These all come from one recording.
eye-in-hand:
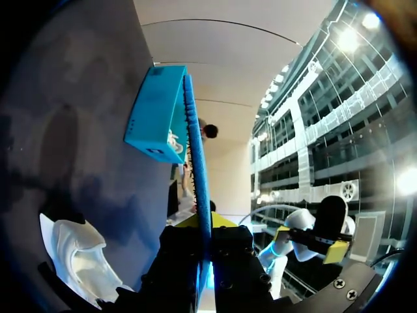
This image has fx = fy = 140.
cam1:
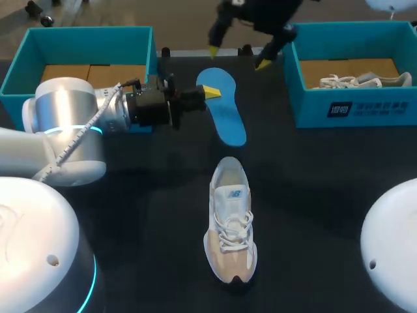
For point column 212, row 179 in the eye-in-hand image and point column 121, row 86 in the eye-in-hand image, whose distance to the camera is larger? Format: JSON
{"value": "point column 212, row 179 in the eye-in-hand image"}
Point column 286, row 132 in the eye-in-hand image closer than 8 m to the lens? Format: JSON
{"value": true}
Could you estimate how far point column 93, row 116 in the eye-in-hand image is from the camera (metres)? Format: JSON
{"value_m": 0.21}
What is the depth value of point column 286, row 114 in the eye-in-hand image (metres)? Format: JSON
{"value_m": 6.21}
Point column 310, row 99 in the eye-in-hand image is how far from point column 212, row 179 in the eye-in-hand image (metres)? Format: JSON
{"value_m": 6.26}
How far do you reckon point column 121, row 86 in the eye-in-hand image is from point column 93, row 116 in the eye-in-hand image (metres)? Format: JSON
{"value_m": 0.13}
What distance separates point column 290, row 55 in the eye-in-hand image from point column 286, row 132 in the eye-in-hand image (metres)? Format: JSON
{"value_m": 6.09}
